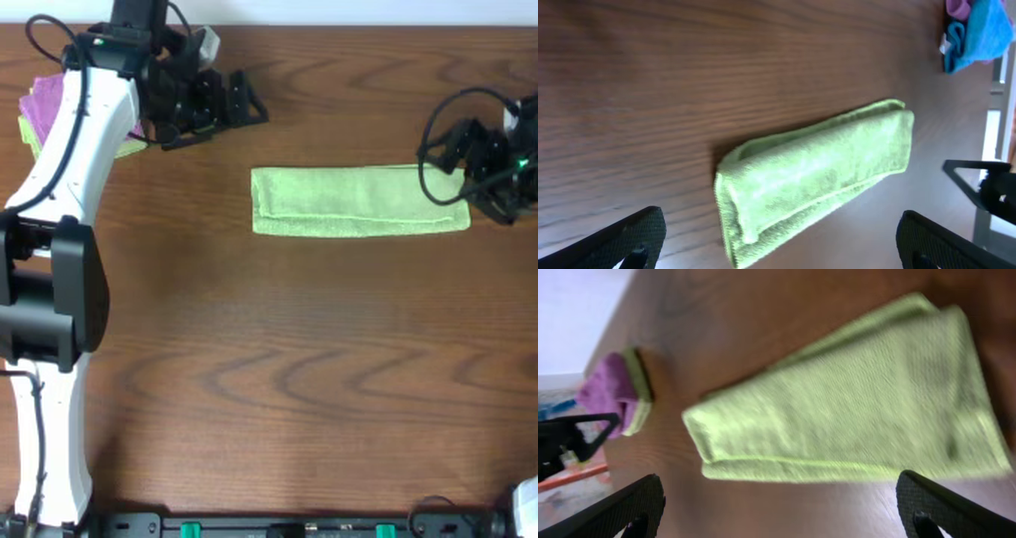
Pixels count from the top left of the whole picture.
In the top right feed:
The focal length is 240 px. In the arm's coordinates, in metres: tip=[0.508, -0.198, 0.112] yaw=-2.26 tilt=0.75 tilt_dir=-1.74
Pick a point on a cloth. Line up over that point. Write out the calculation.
Cloth: at (814, 175)
Going straight down, the gripper lands at: (680, 163)
Offset right in the image ~ 0.134 m
Offset up in the image ~ -0.029 m
Image right, in the arm's axes = (cos(yaw), sin(yaw)) = (cos(-2.26), sin(-2.26)) = (-0.636, -0.772)
Image up, in the arm's axes = (-sin(yaw), cos(yaw)) = (0.772, -0.636)
Move = offset right * image right + offset up * image up = 0.134 * (-0.636, -0.772) + (-0.029) * (0.772, -0.636) = (-0.108, -0.085) m
Goal = tip + move = (0.508, -0.198) + (-0.108, -0.085) = (0.400, -0.283) m
Length of the move = sqrt((-0.108)**2 + (-0.085)**2) = 0.137 m
Lined up before moving (within 0.02 m)? 0.137 >= 0.02, so no
